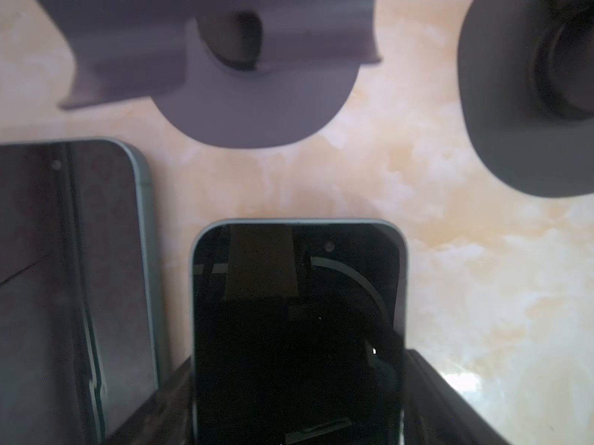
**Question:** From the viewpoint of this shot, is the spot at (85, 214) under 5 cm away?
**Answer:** no

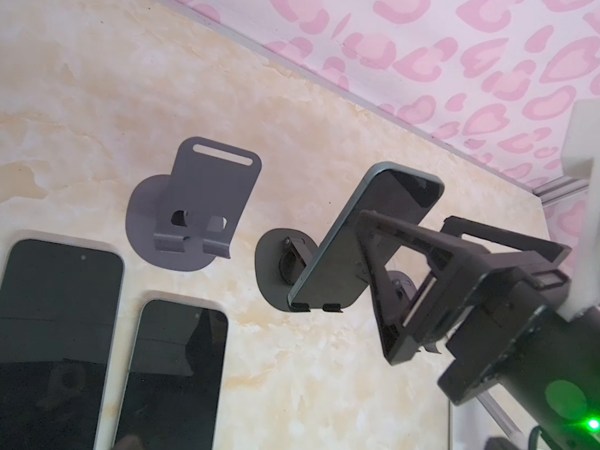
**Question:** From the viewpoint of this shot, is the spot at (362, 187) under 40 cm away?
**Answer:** yes

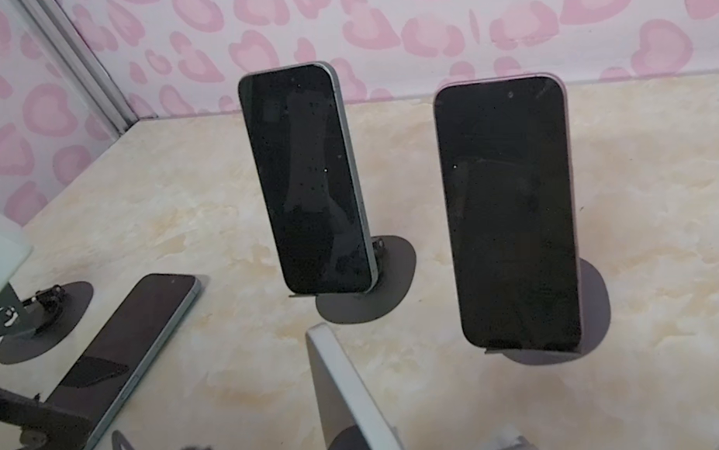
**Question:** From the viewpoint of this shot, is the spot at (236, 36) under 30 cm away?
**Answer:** no

